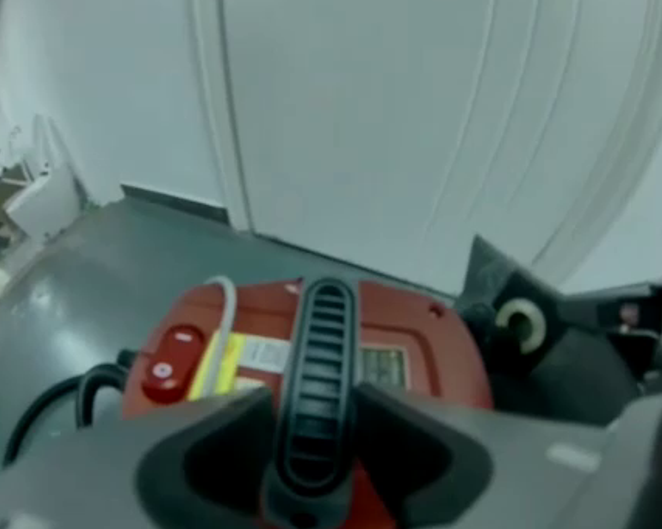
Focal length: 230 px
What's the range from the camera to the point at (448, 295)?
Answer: Seen from the camera, the point at (448, 295) lies at a depth of 28.4 in.
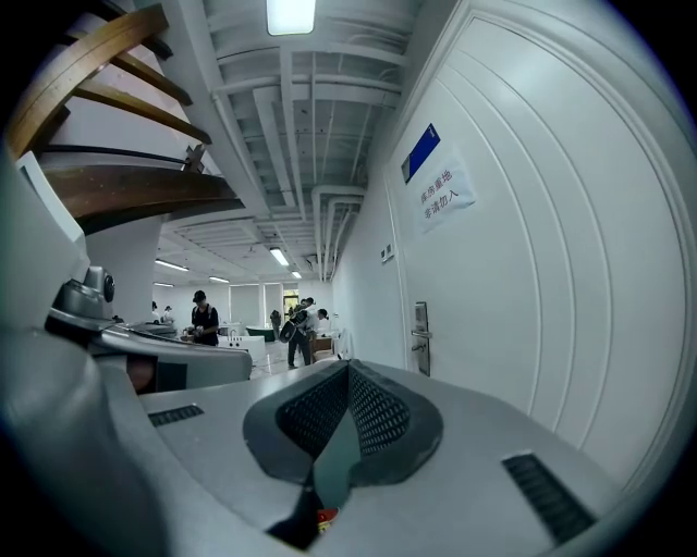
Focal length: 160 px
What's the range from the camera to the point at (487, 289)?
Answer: Seen from the camera, the point at (487, 289) lies at a depth of 14.9 in.
